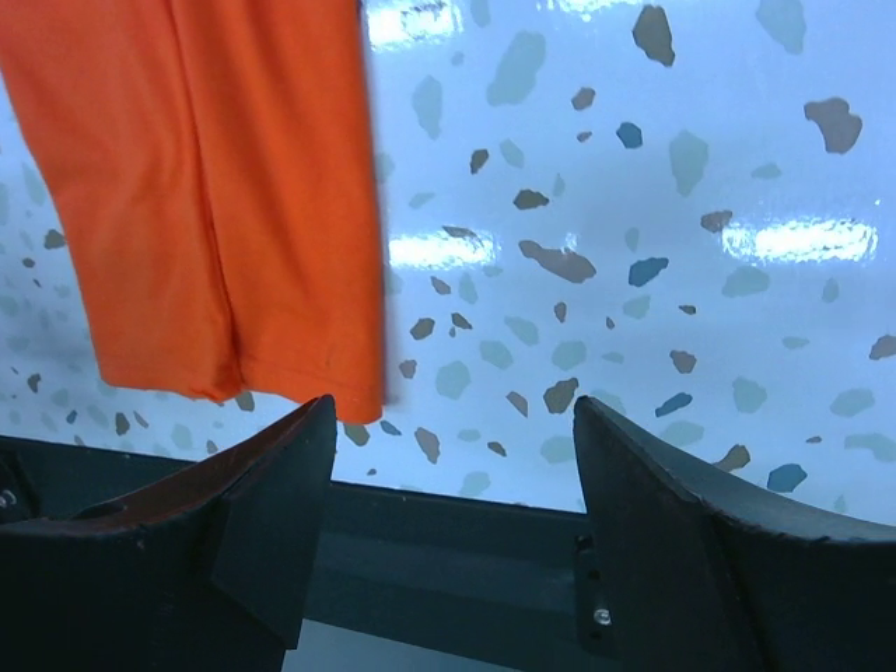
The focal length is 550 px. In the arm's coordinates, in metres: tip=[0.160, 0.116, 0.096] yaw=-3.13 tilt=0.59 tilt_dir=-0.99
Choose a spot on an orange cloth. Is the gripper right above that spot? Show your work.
Orange cloth: at (198, 129)
Where the gripper would land: (531, 309)
Offset right in the picture ≈ -0.141 m
Offset up in the picture ≈ 0.071 m
Picture right, in the arm's axes = (cos(yaw), sin(yaw)) = (cos(-3.13), sin(-3.13)) = (-1.000, -0.012)
Picture up, in the arm's axes = (-sin(yaw), cos(yaw)) = (0.012, -1.000)
Move = offset right × picture right + offset up × picture up = -0.141 × (-1.000, -0.012) + 0.071 × (0.012, -1.000) = (0.142, -0.069) m
New position = tip + move = (0.160, 0.116) + (0.142, -0.069) = (0.302, 0.047) m
Length of the move = √(0.142² + (-0.069)²) = 0.158 m
Lined up (within 0.02 m)? 0.158 ≥ 0.02, so no
